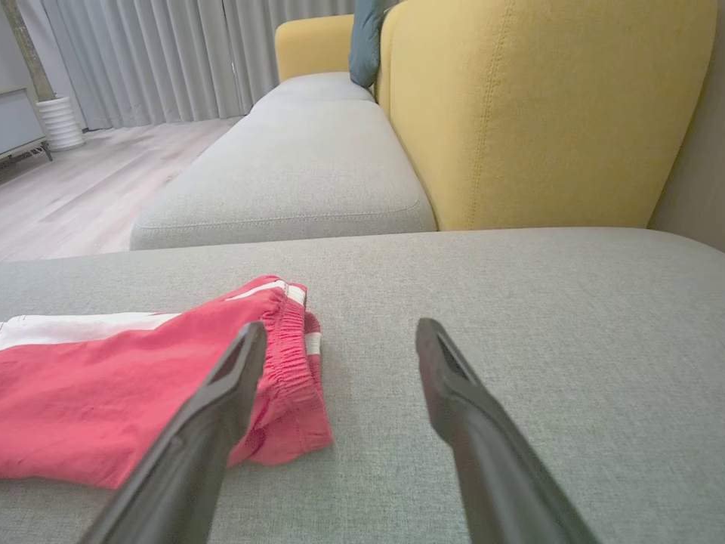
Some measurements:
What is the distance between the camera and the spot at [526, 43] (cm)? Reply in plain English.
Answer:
From where the picture was taken, the spot at [526, 43] is about 47.8cm away.
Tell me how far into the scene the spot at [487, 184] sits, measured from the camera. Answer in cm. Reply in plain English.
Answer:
The spot at [487, 184] sits 57.1cm from the camera.
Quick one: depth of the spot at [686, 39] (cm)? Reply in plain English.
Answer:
The spot at [686, 39] appears at a camera distance of 47.4cm.
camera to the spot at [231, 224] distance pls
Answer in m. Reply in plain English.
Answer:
The camera is separated from the spot at [231, 224] by 0.634m.
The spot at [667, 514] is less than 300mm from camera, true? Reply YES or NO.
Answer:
YES
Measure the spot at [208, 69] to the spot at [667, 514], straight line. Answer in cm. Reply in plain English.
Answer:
The vector from the spot at [208, 69] to the spot at [667, 514] has a length of 402.3cm.
